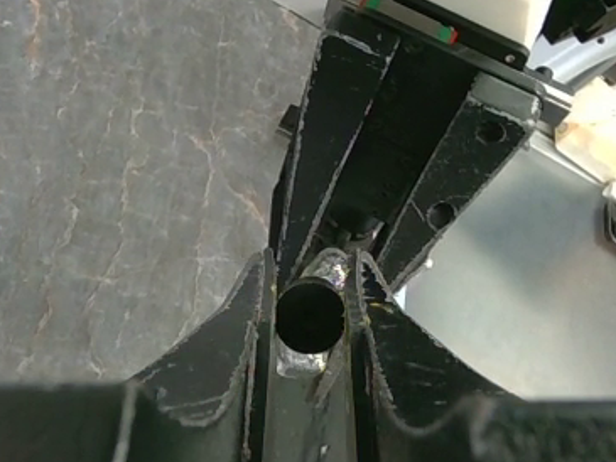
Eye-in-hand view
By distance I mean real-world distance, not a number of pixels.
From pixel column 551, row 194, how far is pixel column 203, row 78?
~48.9 cm
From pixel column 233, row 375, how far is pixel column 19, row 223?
~46.2 cm
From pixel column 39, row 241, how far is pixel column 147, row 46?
~23.6 cm
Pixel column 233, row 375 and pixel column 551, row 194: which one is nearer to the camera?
pixel column 233, row 375
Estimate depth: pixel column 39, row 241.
~49.8 cm
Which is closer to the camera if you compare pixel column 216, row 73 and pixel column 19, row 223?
pixel column 19, row 223
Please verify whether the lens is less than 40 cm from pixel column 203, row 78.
nope
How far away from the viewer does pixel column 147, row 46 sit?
~63.5 cm
